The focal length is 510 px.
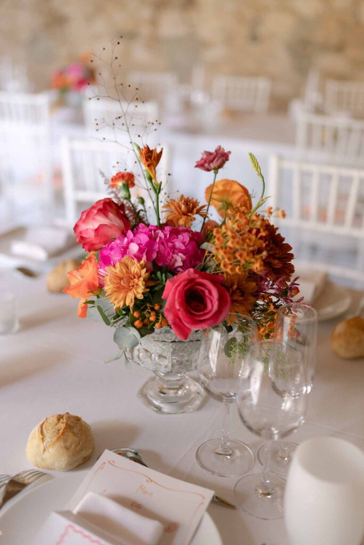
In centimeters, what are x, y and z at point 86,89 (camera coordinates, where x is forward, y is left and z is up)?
(345, 64, 124)

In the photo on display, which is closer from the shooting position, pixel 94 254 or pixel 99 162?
pixel 94 254

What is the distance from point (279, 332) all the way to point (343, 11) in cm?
445

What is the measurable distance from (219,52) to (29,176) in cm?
249

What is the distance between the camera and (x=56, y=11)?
205 inches

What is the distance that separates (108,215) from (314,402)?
19.7 inches

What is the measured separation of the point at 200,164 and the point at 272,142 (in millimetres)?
2143

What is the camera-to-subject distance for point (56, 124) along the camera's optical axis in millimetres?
3217

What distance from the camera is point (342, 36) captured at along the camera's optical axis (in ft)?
14.6

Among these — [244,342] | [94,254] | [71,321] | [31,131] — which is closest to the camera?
[244,342]

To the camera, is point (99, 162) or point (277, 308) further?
point (99, 162)

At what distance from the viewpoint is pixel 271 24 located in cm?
462

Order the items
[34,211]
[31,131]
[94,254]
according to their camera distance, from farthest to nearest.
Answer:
[34,211] → [31,131] → [94,254]

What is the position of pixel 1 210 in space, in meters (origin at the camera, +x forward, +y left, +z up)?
(3.97, 1.40, 0.48)

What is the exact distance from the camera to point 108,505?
639mm

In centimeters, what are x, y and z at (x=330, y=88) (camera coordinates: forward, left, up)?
(405, -117, 146)

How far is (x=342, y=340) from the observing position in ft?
3.41

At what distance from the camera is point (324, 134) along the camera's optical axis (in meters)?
2.82

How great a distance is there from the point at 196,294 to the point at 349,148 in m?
2.27

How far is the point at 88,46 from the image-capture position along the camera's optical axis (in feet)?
17.4

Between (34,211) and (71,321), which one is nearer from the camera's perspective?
(71,321)

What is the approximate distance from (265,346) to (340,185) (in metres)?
2.15

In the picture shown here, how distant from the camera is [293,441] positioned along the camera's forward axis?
2.73 feet
